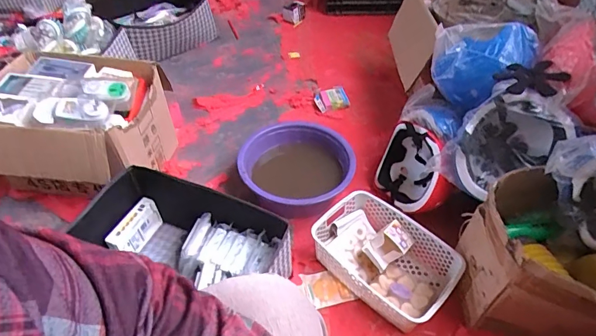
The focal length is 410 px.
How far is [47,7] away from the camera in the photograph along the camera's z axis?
6.691ft

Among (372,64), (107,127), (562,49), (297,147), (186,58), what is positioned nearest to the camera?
(562,49)

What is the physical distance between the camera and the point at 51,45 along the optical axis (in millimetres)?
1286

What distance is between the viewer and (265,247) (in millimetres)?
869

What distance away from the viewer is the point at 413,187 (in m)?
1.07

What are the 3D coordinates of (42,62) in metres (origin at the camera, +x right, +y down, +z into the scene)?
(-0.688, -0.285, 1.097)

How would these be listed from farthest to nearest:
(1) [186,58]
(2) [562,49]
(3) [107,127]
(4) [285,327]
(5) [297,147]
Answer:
(1) [186,58], (5) [297,147], (3) [107,127], (2) [562,49], (4) [285,327]

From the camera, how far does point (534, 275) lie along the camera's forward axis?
0.63 m

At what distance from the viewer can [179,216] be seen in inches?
39.55

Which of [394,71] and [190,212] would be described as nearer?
[190,212]

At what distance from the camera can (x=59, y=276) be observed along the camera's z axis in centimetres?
24.0

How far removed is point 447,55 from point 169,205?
0.72 meters

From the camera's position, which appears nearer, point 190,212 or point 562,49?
point 562,49

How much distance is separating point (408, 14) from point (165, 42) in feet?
3.33

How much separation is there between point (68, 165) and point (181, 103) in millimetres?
495

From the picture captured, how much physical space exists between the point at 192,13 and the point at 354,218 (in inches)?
41.30

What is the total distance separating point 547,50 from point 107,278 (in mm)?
890

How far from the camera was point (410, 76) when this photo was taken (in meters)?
1.29

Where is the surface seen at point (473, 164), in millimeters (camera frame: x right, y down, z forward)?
(393, -7, 910)

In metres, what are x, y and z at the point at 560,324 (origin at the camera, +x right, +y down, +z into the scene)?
(0.455, 0.271, 0.705)

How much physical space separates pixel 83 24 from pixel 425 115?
119.0 centimetres

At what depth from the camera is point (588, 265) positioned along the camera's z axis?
2.197ft

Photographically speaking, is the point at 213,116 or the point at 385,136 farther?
the point at 213,116
